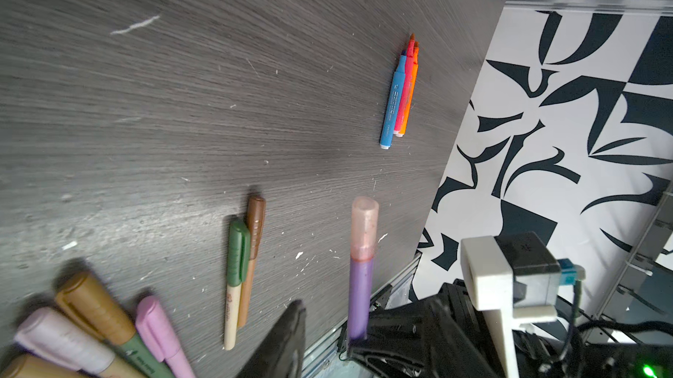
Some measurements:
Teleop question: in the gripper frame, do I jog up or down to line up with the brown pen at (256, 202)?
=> down
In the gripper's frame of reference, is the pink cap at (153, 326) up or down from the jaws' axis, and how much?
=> 7.7 centimeters down
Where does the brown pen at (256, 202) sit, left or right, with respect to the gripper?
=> left
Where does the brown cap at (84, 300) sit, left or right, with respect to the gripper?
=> left
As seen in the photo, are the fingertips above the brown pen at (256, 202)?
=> no
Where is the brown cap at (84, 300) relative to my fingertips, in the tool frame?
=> 15.4 centimeters to the left, 3.2 centimeters down and 3.1 centimeters forward
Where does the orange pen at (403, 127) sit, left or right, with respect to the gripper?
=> right
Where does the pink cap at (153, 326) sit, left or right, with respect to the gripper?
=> left
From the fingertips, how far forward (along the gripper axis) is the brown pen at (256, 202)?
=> 11.4 centimeters
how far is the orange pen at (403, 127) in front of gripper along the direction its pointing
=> 30.0 centimeters
